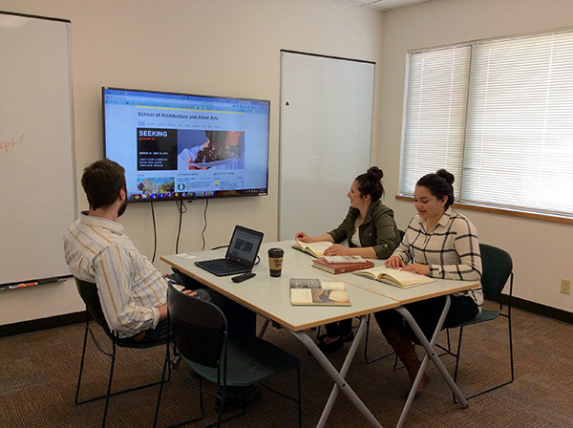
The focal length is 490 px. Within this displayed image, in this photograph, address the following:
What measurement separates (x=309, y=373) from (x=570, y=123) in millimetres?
2894

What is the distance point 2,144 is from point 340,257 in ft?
7.77

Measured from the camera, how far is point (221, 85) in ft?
13.9

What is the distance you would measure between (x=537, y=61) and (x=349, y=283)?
9.52 ft

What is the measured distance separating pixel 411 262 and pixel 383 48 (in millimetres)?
3146

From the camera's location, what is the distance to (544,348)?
3.57 meters

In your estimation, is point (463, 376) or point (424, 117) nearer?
point (463, 376)

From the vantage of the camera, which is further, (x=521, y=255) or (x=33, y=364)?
(x=521, y=255)

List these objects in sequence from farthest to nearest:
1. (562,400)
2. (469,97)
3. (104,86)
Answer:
(469,97)
(104,86)
(562,400)

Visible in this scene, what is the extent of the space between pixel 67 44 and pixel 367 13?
3065mm

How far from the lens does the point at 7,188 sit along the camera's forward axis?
336cm

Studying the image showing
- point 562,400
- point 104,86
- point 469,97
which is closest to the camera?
point 562,400

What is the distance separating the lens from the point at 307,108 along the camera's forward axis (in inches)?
191

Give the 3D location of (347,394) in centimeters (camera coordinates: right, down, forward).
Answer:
(28, 82, 225)

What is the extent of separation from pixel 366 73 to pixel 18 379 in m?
4.21

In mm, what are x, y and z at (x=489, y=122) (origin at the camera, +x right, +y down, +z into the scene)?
(1866, -839, 4543)

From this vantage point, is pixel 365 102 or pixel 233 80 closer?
pixel 233 80

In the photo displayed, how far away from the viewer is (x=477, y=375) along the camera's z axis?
3123 mm

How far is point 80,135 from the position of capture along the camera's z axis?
3637 millimetres

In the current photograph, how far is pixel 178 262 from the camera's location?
2.89m

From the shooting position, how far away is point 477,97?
461 centimetres

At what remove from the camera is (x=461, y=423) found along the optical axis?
258cm

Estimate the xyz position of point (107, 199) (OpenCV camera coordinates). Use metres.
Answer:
(-0.81, -0.07, 2.24)
